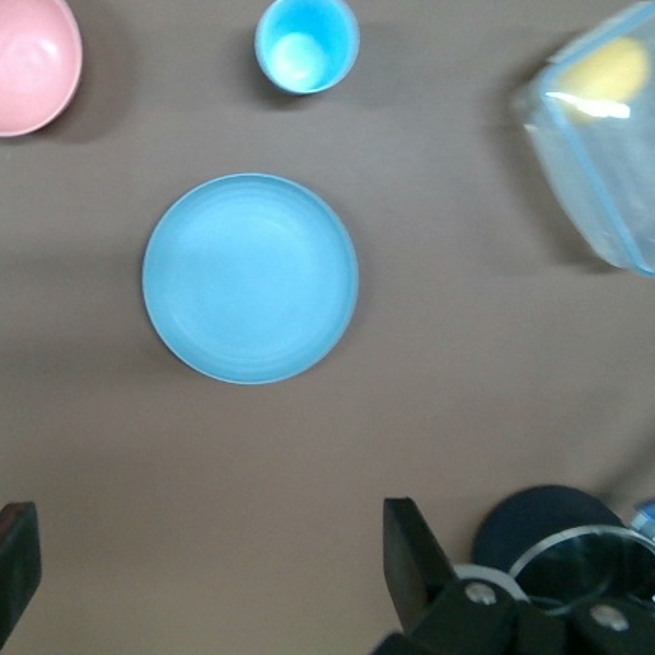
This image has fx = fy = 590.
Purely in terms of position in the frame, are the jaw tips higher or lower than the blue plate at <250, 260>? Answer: lower
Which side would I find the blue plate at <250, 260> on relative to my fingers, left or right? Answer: right
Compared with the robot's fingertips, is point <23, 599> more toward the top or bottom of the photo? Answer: bottom
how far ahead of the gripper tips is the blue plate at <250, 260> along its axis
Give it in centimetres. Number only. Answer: 41
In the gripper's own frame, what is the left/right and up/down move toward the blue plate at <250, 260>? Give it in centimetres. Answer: 1 right; 4 up
